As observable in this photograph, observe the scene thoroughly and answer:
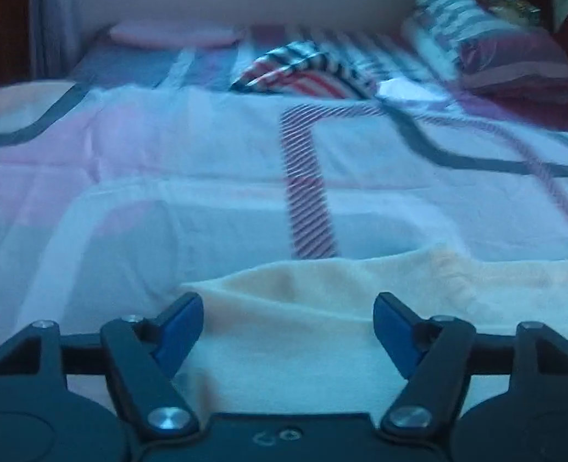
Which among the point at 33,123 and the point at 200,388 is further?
the point at 33,123

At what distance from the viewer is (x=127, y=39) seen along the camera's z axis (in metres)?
1.35

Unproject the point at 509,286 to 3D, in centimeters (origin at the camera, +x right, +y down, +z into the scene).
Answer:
(13.5, 3.5, 21.9)

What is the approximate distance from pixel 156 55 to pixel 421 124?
1207mm

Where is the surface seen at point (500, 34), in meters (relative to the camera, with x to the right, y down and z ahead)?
(0.737, -0.654, 1.134)

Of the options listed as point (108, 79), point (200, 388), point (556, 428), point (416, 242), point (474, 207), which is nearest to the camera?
point (556, 428)

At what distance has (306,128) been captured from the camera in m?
0.35

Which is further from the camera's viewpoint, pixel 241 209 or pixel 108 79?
pixel 108 79

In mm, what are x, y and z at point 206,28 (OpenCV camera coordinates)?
(-316, -804, 1483)

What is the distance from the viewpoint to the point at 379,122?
36.9 cm

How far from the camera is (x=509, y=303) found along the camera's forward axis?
20.8 centimetres

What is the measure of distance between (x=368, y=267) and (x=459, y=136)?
0.717 ft

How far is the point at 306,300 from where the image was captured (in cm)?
20.0

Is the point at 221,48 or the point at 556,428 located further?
the point at 221,48

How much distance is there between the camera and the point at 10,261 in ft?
0.64

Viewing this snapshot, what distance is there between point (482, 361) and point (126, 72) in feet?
4.34

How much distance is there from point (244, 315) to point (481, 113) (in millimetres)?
1166

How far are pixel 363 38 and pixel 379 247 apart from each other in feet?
5.27

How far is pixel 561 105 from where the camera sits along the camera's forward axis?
1204mm

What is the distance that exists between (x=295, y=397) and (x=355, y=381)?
0.03 meters

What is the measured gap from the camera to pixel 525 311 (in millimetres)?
203

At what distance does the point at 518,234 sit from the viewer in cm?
26.4

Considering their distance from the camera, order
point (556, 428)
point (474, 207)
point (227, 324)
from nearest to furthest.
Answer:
1. point (556, 428)
2. point (227, 324)
3. point (474, 207)
